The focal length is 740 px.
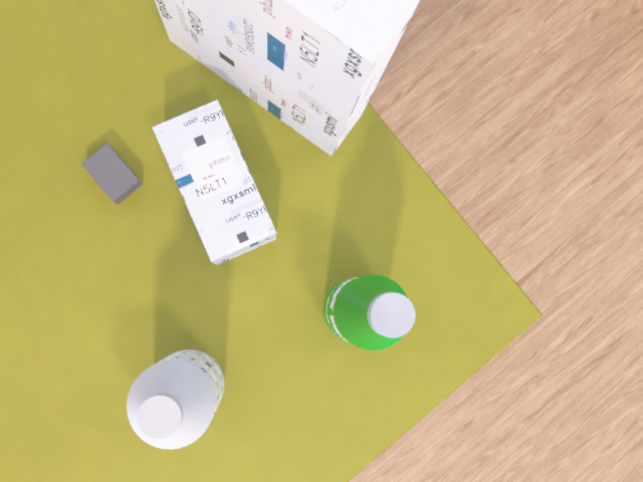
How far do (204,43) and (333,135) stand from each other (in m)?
0.140

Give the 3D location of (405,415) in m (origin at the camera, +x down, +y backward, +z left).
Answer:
(0.169, -0.720, -0.081)

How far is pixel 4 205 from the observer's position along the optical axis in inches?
27.89

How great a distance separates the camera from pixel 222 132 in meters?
0.653

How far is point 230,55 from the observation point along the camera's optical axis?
0.635 m

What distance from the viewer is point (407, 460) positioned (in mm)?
1621

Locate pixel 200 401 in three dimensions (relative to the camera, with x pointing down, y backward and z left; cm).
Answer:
(12.1, -55.9, 9.1)

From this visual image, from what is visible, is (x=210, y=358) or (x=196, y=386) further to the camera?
(x=210, y=358)

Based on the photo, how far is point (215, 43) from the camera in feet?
2.072

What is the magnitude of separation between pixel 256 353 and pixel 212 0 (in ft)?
1.104

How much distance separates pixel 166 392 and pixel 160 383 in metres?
0.013

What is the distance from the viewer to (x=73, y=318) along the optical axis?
2.313ft

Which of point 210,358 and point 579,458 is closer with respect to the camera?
point 210,358

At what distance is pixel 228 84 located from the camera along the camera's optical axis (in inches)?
28.84

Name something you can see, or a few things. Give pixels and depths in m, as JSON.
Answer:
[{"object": "block", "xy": [112, 174], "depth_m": 0.695}, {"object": "bottle", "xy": [369, 311], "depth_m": 0.502}, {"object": "box", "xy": [215, 183], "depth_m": 0.649}]

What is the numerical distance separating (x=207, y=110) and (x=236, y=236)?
11.4cm

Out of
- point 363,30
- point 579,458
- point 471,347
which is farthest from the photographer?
point 579,458

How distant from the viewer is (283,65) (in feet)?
1.844
